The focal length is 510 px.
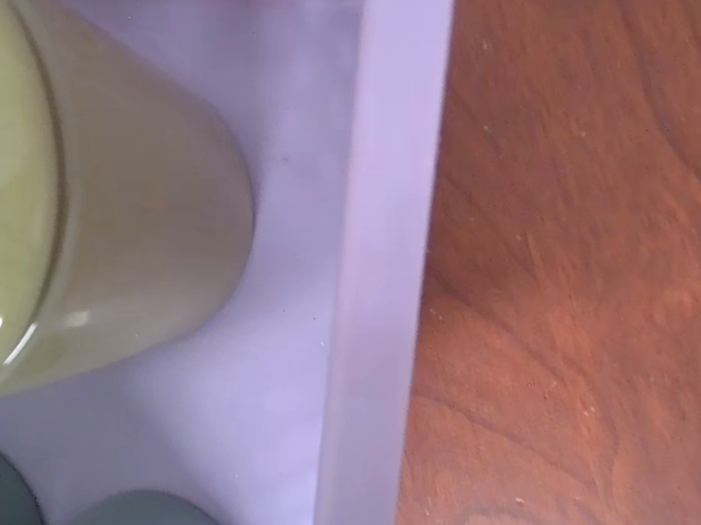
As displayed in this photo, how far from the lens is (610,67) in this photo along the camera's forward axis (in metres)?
0.140

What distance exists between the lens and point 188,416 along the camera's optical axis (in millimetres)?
155

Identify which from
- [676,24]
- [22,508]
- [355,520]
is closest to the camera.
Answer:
[355,520]

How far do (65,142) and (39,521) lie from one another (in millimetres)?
144

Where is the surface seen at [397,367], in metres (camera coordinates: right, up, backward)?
(0.006, -0.013, -0.066)

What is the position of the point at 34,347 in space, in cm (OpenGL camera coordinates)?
(-5.0, -1.3, -7.9)

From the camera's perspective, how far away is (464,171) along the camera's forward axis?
0.147 metres

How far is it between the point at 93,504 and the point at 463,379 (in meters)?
0.125

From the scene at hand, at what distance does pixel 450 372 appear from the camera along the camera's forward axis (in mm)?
146

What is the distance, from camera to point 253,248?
15.0 centimetres

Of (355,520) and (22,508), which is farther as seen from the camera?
(22,508)

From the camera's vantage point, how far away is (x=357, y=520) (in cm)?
6.6

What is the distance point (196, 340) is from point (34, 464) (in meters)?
0.072

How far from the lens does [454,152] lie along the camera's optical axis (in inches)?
5.79

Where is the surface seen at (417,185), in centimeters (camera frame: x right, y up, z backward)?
(0.8, 0.9, -6.5)

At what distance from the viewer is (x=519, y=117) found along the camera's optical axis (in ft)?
0.473

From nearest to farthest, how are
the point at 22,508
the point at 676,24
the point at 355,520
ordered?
the point at 355,520 → the point at 676,24 → the point at 22,508

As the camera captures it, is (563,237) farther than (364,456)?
Yes

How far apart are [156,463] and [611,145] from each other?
158 mm

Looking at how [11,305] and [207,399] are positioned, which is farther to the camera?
[207,399]

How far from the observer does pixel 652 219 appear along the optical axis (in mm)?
138

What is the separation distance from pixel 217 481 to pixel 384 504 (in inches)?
4.19

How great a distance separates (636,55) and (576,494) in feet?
0.363
